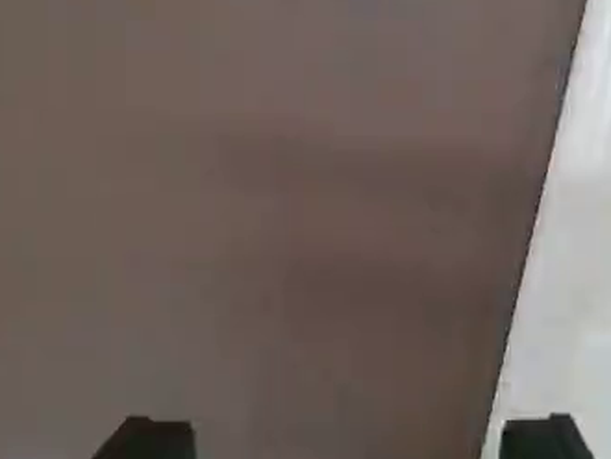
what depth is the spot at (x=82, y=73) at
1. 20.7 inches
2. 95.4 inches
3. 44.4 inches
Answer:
1
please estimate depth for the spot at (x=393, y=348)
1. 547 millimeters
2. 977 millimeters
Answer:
1
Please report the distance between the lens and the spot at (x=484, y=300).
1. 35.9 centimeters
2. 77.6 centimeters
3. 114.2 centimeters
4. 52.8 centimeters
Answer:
4
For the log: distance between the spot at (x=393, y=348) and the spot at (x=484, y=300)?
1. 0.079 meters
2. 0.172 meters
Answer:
1
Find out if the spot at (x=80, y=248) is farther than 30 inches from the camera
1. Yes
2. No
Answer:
2
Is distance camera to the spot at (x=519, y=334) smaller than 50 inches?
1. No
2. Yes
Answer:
2
